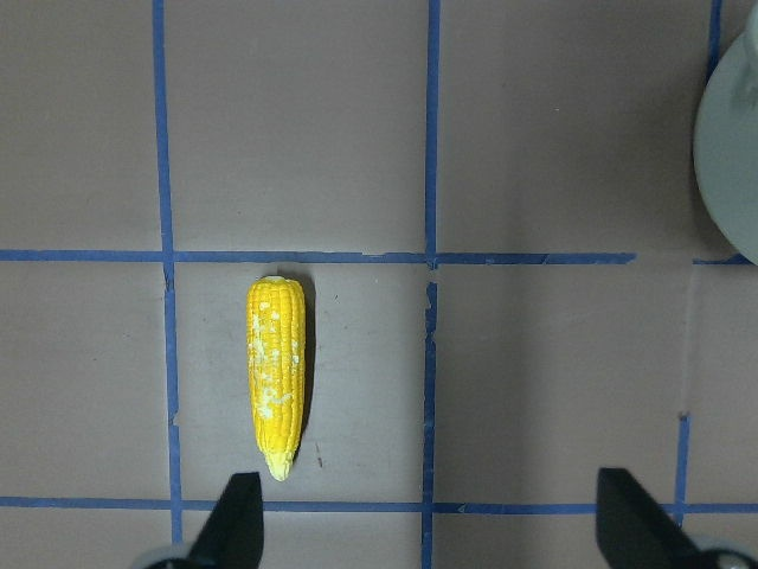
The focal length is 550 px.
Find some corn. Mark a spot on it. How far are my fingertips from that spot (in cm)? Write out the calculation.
Where the fingertips would meet: pixel (424, 483), depth ≈ 16.0 cm
Corn: pixel (275, 296), depth ≈ 46.1 cm
Forward = object depth − fingertip depth = 46.1 − 16.0 = 30.1 cm
Right of the fingertips ≈ -10.3 cm
Down from the fingertips ≈ -4.7 cm
Straight-line distance = √(forward² + right² + down²) = √(30.1² + (-10.3)² + (-4.7)²) = 32.2 cm
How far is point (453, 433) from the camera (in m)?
0.510
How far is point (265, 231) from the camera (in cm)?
49.0
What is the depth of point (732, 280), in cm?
49.2
